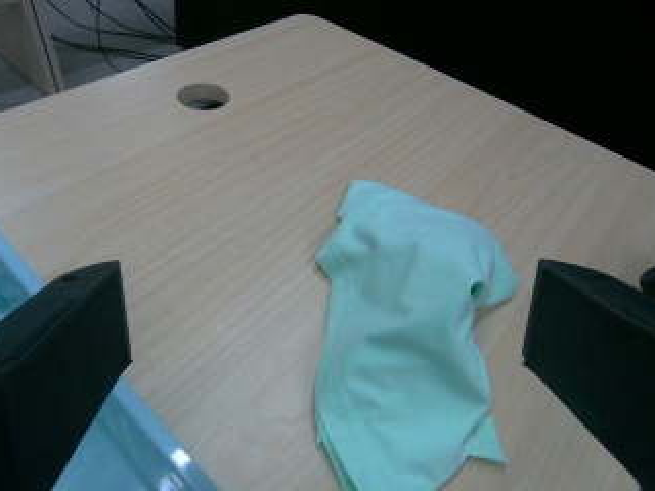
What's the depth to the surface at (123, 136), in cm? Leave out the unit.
36
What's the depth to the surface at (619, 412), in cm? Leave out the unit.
8
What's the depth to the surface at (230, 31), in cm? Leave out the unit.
130
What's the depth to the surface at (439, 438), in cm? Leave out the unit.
22
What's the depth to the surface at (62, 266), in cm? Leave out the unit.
26
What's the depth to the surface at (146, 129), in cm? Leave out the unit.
37
